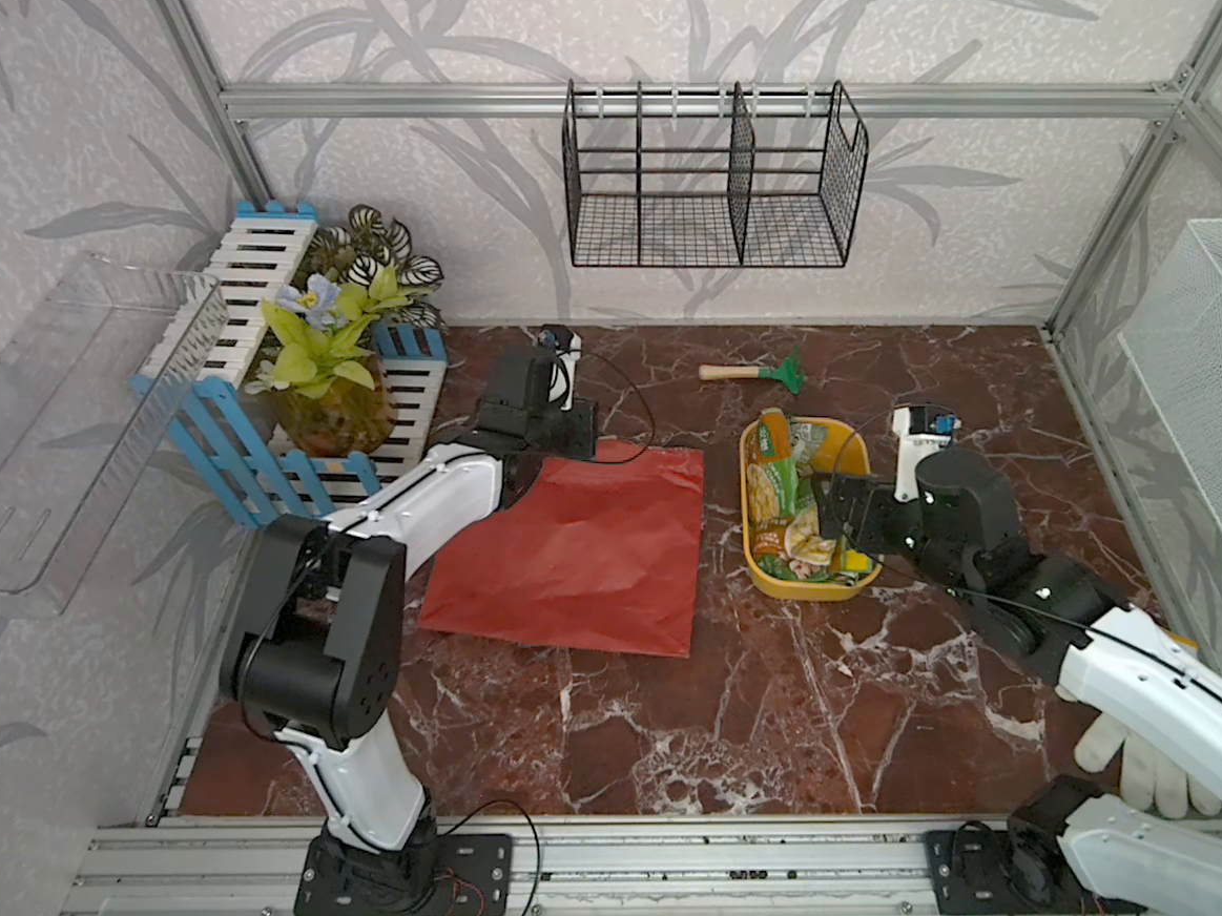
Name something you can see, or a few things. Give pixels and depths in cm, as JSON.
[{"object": "potted artificial plant", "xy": [331, 371], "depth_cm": 85.0}, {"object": "black wire basket", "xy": [656, 174], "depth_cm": 106.1}]
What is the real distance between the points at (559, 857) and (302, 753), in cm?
35.9
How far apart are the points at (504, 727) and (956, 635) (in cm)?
53.1
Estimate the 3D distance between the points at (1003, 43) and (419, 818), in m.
1.042
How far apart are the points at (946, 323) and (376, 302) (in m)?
0.886
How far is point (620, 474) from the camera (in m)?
0.987
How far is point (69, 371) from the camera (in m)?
0.747
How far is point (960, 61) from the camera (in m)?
0.957
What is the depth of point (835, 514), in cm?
71.6
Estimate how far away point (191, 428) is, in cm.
84.6
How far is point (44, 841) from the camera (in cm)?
71.7
